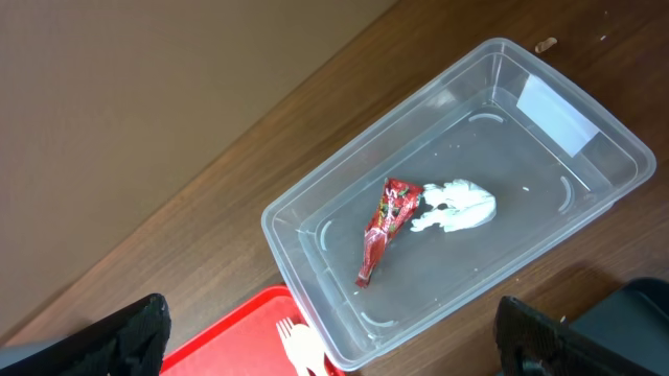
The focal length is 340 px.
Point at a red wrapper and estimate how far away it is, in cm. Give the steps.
Pixel: (402, 193)
Edge pixels: (362, 287), (406, 183)
Apparent size = sqrt((406 - 362)^2 + (287 - 183)^2) = 113 px
Physical size: about 13.3 cm
Depth = focal length * physical size / apparent size = 340 * 13.3 / 113 = 40.0 cm
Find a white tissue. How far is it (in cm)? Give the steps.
Pixel: (467, 198)
Edge pixels: (429, 205), (496, 205)
Apparent size = 496 - 429 = 67 px
Physical size: about 7.3 cm
Depth = focal length * physical size / apparent size = 340 * 7.3 / 67 = 37.0 cm
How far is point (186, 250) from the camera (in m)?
0.52
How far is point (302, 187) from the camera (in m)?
0.37
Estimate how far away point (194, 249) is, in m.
0.52
